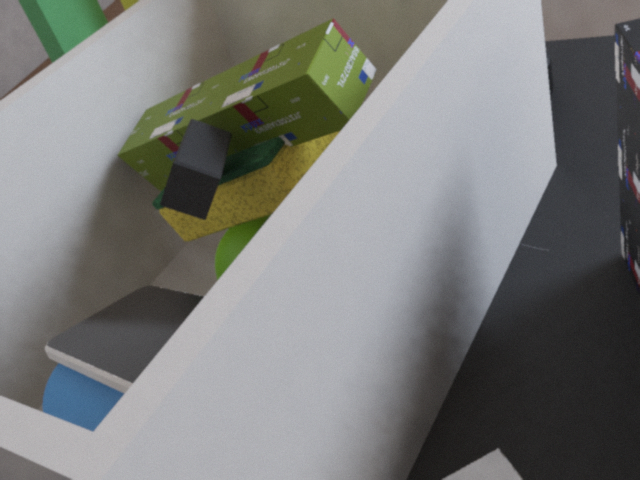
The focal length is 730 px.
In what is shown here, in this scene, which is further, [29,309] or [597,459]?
[29,309]

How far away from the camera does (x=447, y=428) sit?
0.374 meters

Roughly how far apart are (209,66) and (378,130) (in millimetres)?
305

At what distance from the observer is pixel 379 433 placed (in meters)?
0.326

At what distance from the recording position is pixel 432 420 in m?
0.377

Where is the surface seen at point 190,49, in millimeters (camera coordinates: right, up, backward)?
(-97, 142, -542)

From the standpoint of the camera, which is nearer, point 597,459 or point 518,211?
point 597,459

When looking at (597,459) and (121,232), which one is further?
(121,232)

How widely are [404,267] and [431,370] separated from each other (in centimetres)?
7.0

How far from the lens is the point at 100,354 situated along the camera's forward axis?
35.8cm

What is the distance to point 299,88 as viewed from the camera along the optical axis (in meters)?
0.371

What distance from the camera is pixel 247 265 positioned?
0.242 meters

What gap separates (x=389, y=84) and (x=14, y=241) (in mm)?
257

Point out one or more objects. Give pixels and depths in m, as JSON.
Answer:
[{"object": "box", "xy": [260, 100], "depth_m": 0.390}]

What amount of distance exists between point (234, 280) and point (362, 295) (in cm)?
7.5

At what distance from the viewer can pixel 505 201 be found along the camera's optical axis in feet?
1.419

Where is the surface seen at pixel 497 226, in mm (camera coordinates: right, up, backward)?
(104, 8, -426)

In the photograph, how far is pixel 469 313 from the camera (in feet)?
1.326
